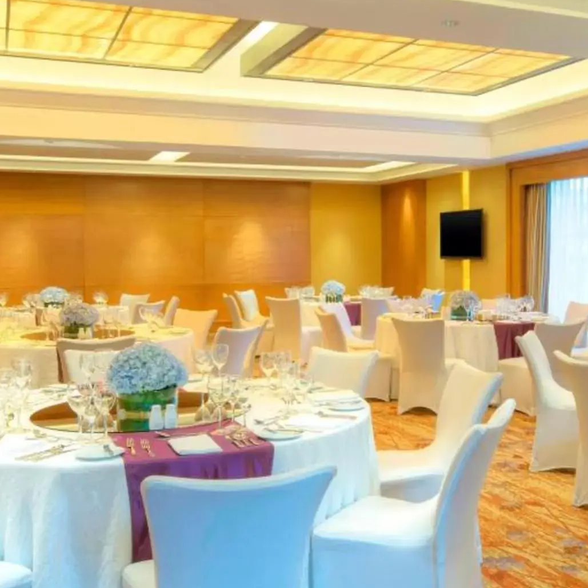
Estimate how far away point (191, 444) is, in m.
3.049
